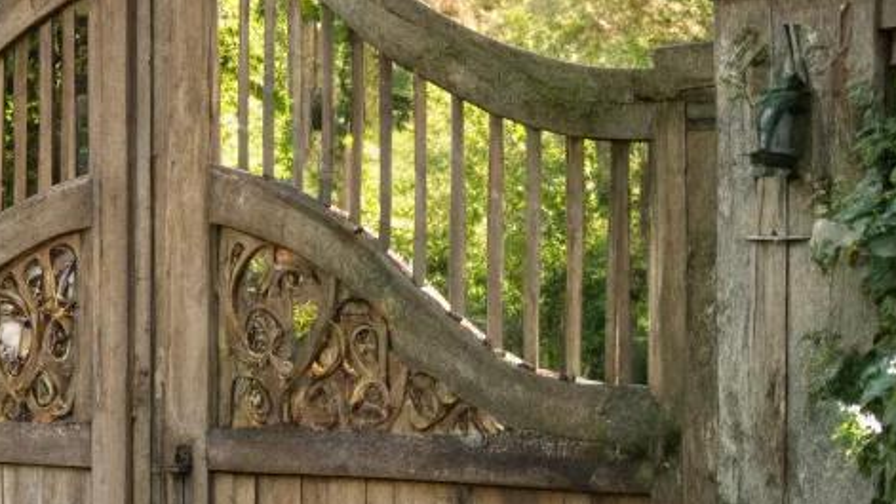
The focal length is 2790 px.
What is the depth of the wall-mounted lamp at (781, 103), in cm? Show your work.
Endpoints: (791, 29), (769, 177)
True size ≈ 29.3 cm
Size in pixels = √((791 - 769)² + (177 - 29)²) = 150 px
Depth = focal length · true size / size in pixels = 2790 · 29.3 / 150 = 545.0 cm
